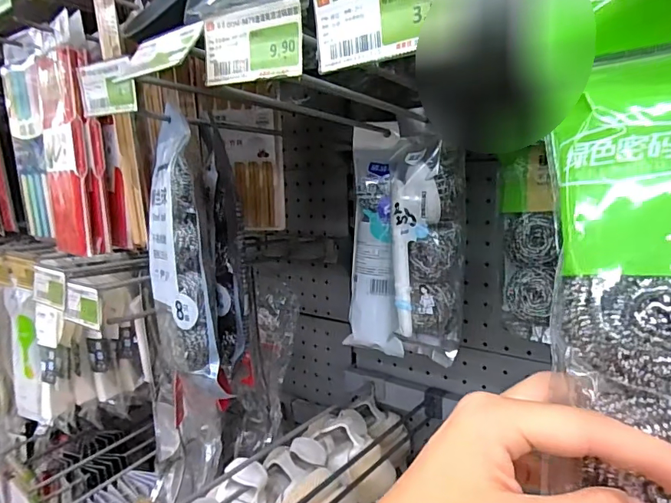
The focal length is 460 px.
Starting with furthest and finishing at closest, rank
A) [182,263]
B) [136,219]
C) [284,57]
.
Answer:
[136,219] > [182,263] > [284,57]

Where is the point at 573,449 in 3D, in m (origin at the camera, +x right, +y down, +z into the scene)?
(0.081, 0.068, 0.158)

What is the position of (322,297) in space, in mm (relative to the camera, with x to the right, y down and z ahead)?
(-25, 86, 846)

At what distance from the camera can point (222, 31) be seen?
0.930 feet

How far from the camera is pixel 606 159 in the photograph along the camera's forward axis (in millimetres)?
175

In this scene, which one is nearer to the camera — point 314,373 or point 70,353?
point 70,353

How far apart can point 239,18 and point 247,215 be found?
399mm

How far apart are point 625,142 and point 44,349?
748 millimetres

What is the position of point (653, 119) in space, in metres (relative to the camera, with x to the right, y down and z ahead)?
(0.115, -0.048, 0.168)

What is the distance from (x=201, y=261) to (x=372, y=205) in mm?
231

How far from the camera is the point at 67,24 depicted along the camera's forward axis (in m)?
0.499

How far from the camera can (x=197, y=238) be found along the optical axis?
0.404 meters

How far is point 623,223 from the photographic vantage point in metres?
0.170

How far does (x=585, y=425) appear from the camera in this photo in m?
0.157

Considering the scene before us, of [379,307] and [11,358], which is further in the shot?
[11,358]

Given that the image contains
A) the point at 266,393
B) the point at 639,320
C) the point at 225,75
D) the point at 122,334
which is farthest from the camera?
the point at 122,334

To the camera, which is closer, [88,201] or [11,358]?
[88,201]

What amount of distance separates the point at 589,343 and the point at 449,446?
0.065m

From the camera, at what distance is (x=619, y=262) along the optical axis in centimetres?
16.9

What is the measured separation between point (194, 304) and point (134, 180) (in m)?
0.152

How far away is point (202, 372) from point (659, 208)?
37.0 centimetres

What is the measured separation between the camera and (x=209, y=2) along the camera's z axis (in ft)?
0.914

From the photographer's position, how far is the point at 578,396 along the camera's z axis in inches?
6.94
